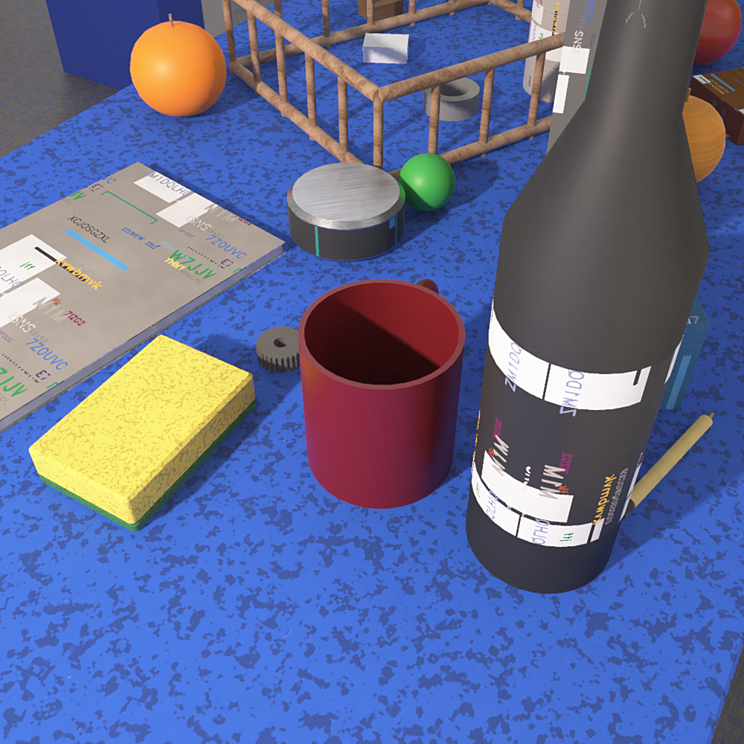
| lens-to-sponge at (144, 431) distance | 18.5 inches. |
| additional distance the can at (346, 212) beyond the mug at (385, 422) | 7.4 inches. |
| more distant: the block at (385, 48) or the spot at (100, 183) | The block at (385, 48). |
| the spot at (576, 257) observed depth | 11.8 inches. |
| further back: the spot at (376, 56) or the spot at (420, 390) | The spot at (376, 56). |
| measured distance the spot at (355, 142) to the block at (385, 48) | 6.2 inches. |
